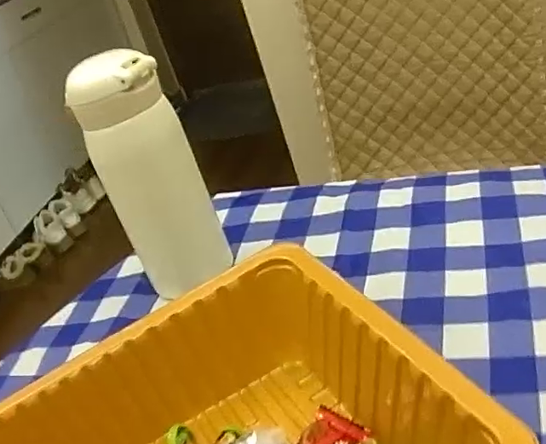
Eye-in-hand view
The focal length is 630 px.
Of the spot at pixel x=127, y=3 and the spot at pixel x=403, y=318, the more distant from the viewpoint is the spot at pixel x=127, y=3.
The camera sees the spot at pixel x=514, y=161 at a depth of 112.9 cm.
Weighing the spot at pixel x=260, y=431 against the spot at pixel x=77, y=327 for camera distance, the nearer is the spot at pixel x=260, y=431.
Of the spot at pixel x=457, y=164 and the spot at pixel x=186, y=395, the more remote from the camera is the spot at pixel x=457, y=164.
